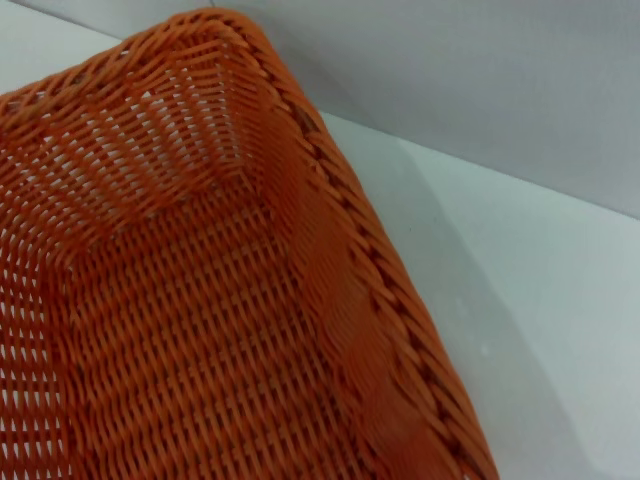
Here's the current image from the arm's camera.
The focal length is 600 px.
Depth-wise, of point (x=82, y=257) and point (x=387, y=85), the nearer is point (x=387, y=85).
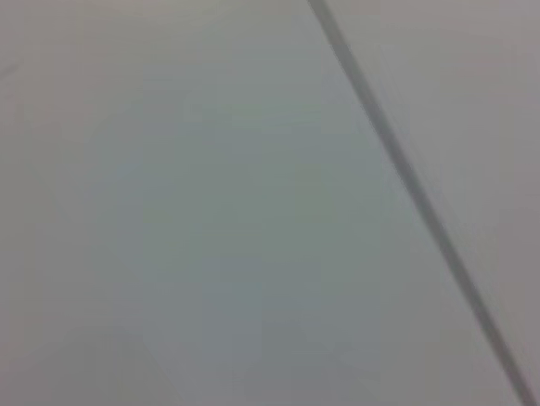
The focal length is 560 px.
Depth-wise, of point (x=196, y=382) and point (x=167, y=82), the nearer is point (x=196, y=382).
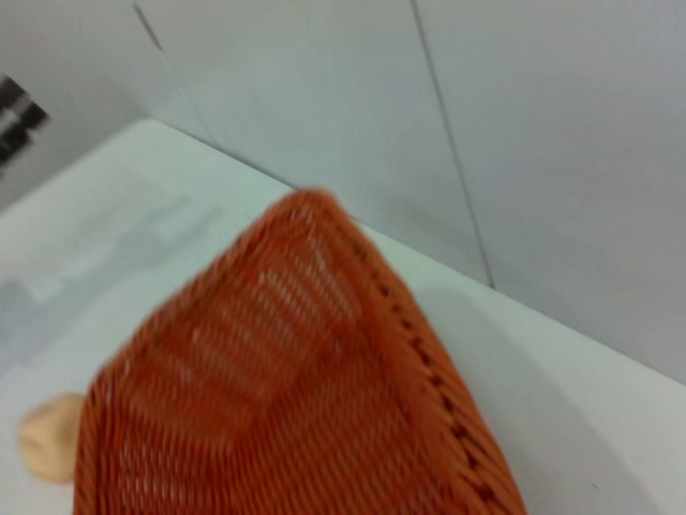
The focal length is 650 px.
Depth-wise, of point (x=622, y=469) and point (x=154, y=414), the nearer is point (x=622, y=469).
